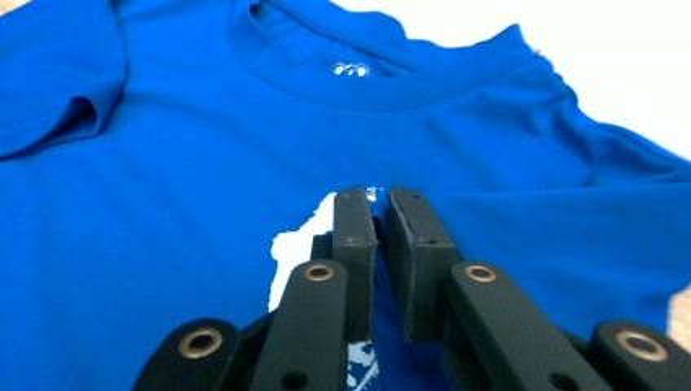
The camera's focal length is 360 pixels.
Operator: I need the depth offset of pixel (664, 46) relative to pixel (655, 153), please. I need it in m. Format: JSON
Robot: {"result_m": 0.057}
Operator: Find the distance between pixel (491, 137) and the camera. I need it in m. Format: JSON
Robot: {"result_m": 0.129}
Operator: Depth of pixel (269, 158) from the viewer (m)? Format: JSON
Robot: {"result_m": 0.133}
Operator: Depth estimate for pixel (374, 127), please. I need it in m. Format: JSON
Robot: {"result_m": 0.136}
Operator: Pixel (603, 87) further away than pixel (225, 269)? Format: JSON
Robot: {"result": true}
Operator: Could you work out the distance between pixel (269, 158) and pixel (603, 87) (m)? Format: JSON
Robot: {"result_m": 0.138}
